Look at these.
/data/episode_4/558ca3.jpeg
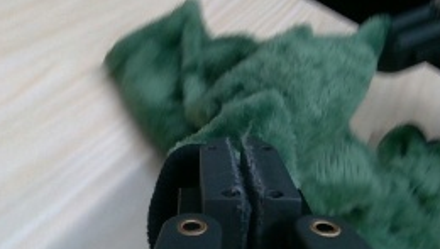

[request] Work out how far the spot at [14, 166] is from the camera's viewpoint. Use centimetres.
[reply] 19.0
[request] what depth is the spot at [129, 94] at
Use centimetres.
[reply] 23.8
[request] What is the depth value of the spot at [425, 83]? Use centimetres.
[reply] 39.2
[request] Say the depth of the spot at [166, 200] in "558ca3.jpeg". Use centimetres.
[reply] 11.6
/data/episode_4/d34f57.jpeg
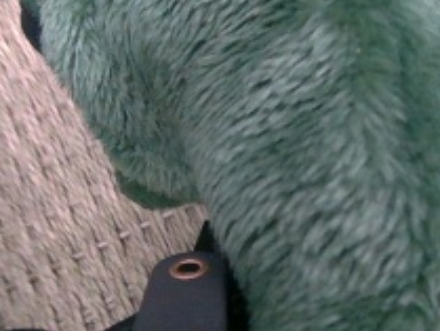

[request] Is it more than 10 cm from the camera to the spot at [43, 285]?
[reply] Yep.
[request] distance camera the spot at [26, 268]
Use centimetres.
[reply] 22.0
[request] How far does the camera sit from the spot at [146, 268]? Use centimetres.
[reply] 21.2
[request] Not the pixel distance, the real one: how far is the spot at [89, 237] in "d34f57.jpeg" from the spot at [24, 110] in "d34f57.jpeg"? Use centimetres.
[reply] 7.4
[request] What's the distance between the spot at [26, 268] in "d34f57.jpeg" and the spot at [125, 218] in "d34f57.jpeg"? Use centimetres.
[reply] 4.7
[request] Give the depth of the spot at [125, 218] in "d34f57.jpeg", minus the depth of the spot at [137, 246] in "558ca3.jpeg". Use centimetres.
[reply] 3.9
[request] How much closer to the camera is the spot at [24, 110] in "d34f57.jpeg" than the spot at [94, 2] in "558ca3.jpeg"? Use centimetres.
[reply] 7.2
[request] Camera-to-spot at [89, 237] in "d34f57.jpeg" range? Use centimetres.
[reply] 22.0
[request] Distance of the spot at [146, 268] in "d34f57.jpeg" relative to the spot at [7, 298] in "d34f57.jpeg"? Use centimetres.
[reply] 6.1
